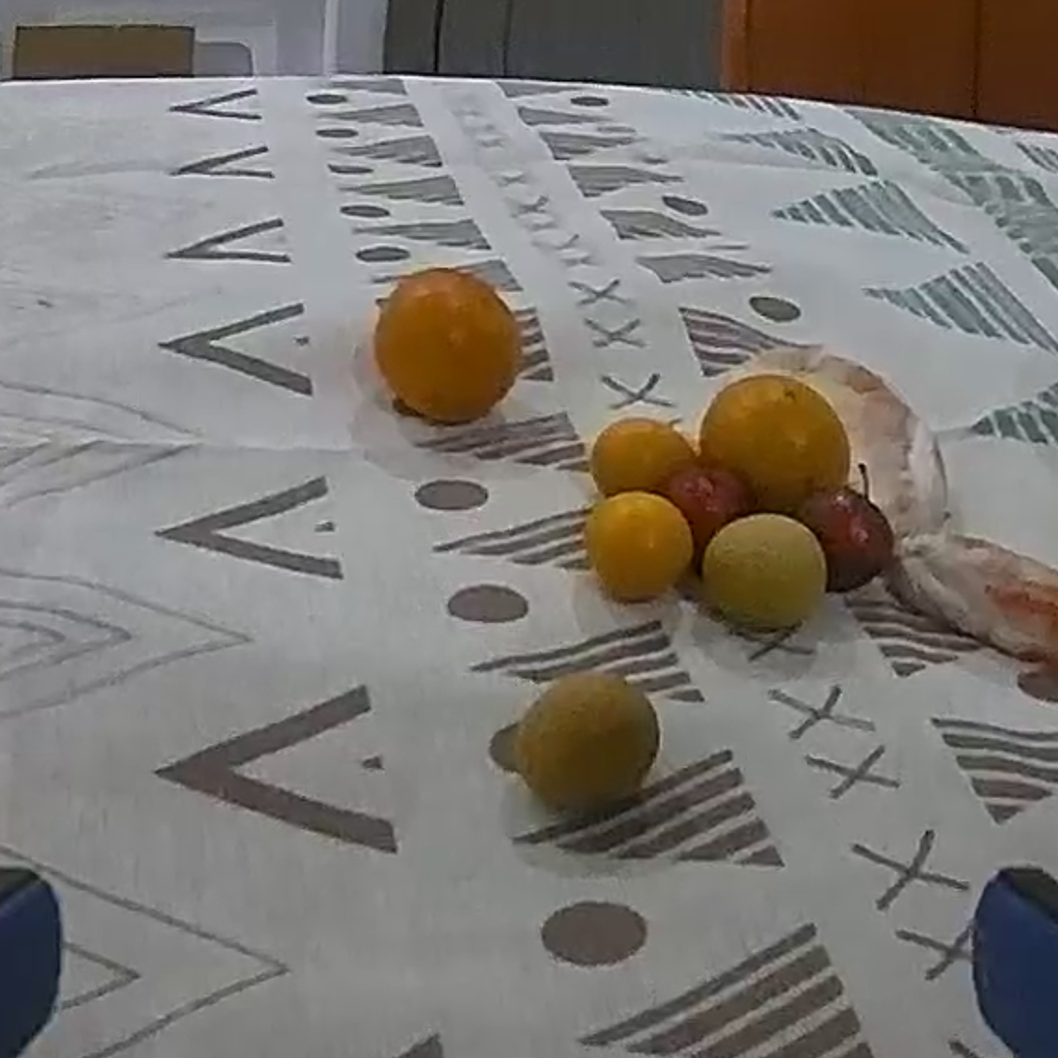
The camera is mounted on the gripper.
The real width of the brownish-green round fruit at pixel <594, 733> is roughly 27 mm.
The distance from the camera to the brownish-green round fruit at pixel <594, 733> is 257 mm.
